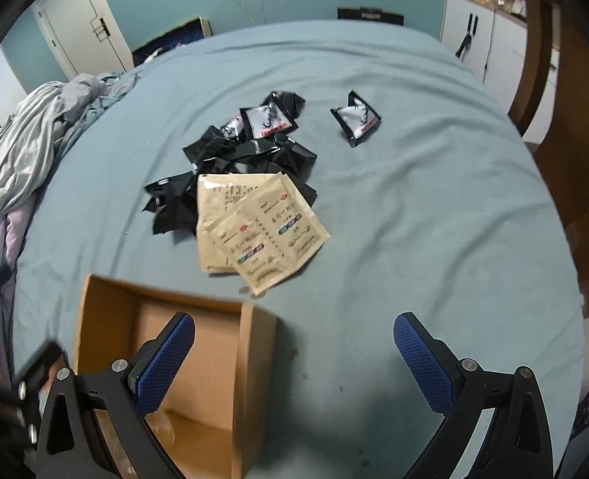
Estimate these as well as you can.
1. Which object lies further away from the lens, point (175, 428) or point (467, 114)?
Point (467, 114)
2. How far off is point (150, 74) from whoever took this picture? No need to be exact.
Approx. 0.55 meters
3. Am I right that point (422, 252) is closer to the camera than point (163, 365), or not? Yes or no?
No
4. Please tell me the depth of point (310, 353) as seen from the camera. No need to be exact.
Approx. 0.18 meters
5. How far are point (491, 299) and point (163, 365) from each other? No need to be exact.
Approx. 0.26 meters
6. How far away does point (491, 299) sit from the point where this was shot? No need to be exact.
Approx. 0.17 meters
